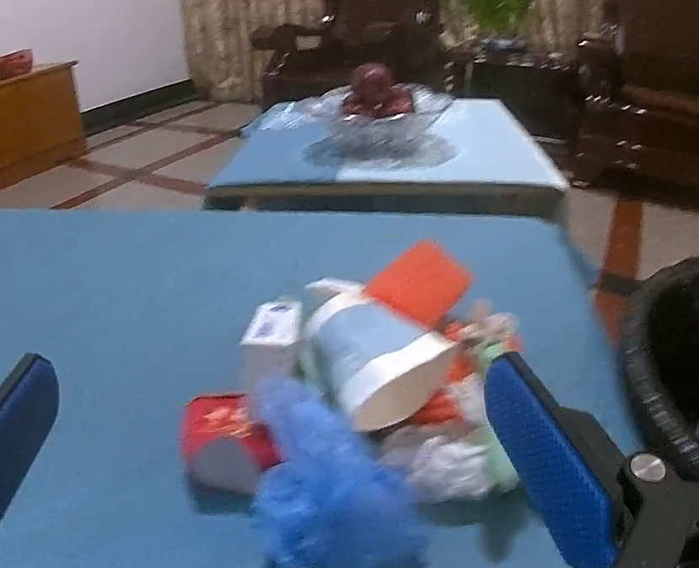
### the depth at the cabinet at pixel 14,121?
Roughly 235.3 centimeters.

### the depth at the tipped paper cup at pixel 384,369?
Roughly 28.4 centimeters.

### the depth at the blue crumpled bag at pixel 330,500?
Roughly 24.5 centimeters.

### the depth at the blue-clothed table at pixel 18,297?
Roughly 51.8 centimeters.

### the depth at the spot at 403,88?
Roughly 88.6 centimeters.

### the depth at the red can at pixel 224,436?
Roughly 29.7 centimeters.

